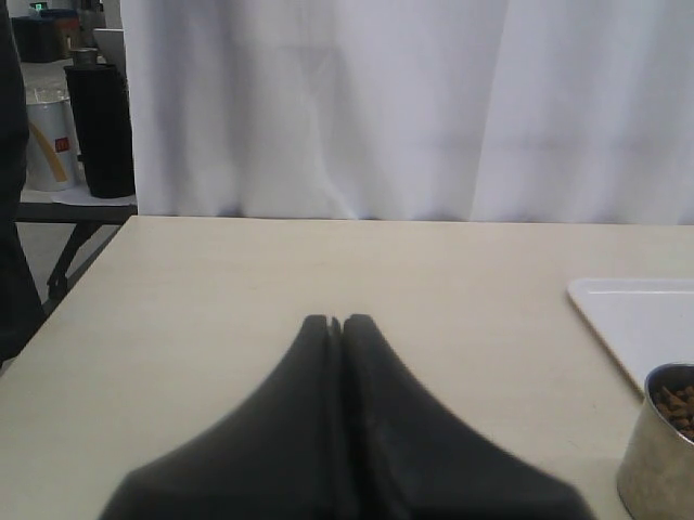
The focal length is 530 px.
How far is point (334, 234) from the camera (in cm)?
66.3
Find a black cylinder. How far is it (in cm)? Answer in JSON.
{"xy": [94, 86], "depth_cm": 75.4}
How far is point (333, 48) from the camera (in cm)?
58.9
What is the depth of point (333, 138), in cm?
64.1
